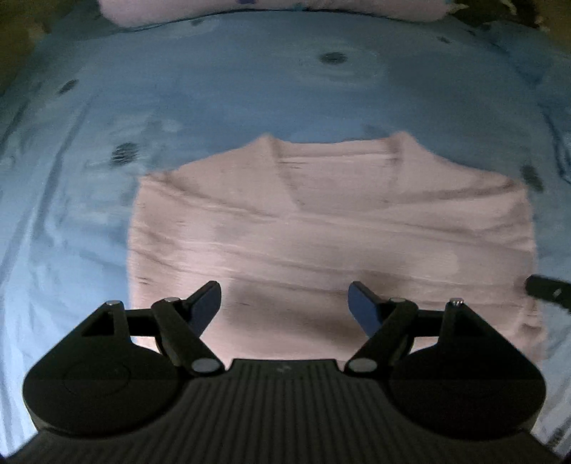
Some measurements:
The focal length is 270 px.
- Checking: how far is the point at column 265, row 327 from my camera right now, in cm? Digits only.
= 21
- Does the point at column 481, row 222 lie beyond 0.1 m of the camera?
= yes
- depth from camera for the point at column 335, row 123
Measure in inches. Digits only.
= 12
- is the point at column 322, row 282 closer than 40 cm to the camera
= yes
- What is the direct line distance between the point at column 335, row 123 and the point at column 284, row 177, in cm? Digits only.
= 10
